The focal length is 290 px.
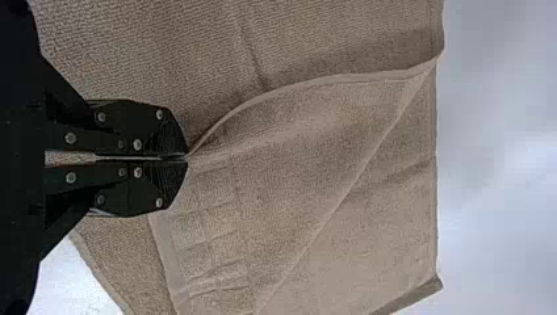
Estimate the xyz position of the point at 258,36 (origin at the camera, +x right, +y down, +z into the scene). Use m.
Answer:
(-0.018, -0.088, 0.209)

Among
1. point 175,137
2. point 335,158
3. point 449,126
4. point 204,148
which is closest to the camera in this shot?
point 175,137

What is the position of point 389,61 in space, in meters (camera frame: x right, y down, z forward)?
(0.092, -0.083, 0.246)

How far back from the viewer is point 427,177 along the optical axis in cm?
30.5

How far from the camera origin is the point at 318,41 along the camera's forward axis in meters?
0.22

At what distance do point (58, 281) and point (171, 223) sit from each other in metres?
0.10

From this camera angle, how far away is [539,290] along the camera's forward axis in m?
0.48

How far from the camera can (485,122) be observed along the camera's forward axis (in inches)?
12.30

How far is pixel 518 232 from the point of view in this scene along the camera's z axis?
0.40m

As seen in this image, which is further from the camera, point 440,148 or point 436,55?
point 440,148

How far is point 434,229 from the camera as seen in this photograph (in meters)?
0.34

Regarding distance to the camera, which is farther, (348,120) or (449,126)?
(449,126)

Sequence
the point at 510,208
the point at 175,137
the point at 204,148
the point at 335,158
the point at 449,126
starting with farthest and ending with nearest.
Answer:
the point at 510,208 → the point at 449,126 → the point at 335,158 → the point at 204,148 → the point at 175,137

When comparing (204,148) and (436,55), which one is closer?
(204,148)

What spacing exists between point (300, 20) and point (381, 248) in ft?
0.83

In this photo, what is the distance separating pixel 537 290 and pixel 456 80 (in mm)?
439

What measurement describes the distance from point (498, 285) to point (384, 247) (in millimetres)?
260

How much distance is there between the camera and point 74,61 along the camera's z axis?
18.1 cm

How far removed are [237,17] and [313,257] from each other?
0.23 meters

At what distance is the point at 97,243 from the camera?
0.22 meters

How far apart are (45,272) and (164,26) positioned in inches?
8.36

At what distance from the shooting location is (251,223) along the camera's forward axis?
0.839ft

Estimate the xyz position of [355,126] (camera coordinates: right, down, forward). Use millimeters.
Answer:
(65, -27, 256)
